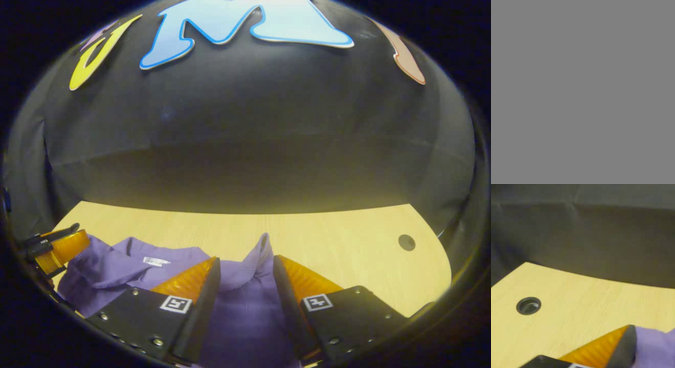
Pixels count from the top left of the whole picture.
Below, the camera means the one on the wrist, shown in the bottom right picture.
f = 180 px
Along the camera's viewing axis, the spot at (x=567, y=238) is 39.8 cm out.
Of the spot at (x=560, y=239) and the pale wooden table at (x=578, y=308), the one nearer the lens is the pale wooden table at (x=578, y=308).
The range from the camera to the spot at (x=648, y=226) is 28.1 cm.
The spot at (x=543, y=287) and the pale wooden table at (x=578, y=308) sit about 11.2 cm from each other.
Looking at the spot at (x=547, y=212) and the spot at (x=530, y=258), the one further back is the spot at (x=530, y=258).
